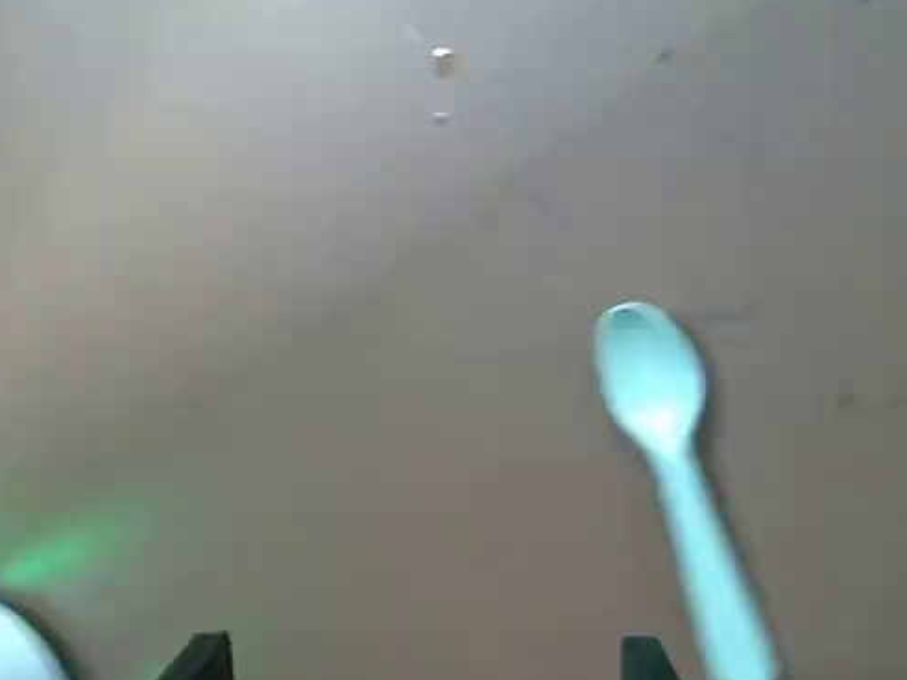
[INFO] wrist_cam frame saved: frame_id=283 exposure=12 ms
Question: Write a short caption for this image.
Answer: A light turquoise spoon rests on a brownish-grey surface in front of a gripper's dark fingertips.

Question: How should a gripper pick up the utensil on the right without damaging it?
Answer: Close the jaws gently across the narrow handle, since squeezing too hard could bend or crack it.

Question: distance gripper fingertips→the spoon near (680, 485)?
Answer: 13.9 cm.

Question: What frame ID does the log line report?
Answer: The log line reports frame ID 283.

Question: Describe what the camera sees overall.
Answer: A pale turquoise spoon lies on a plain, brownish-grey surface, with its handle running off the bottom edge. Two dark gripper tips show along the bottom, and a green patch of light and part of a pale, rounded object are at the lower left. A few small specks and marks are scattered over the surface.

